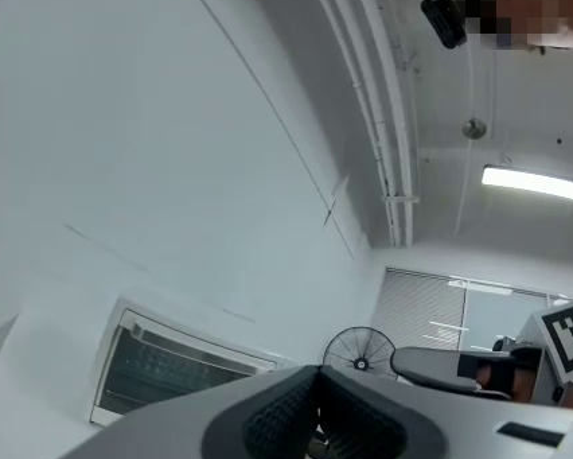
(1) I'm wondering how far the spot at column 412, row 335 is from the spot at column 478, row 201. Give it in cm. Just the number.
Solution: 223.5
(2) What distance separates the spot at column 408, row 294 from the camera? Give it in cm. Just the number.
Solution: 216.0
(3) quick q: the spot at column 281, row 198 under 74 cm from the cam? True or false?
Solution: false
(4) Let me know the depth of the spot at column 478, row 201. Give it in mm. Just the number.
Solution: 2274
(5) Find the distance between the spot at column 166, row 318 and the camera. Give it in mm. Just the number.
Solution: 316
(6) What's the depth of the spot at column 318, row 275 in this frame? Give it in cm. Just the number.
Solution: 164.9
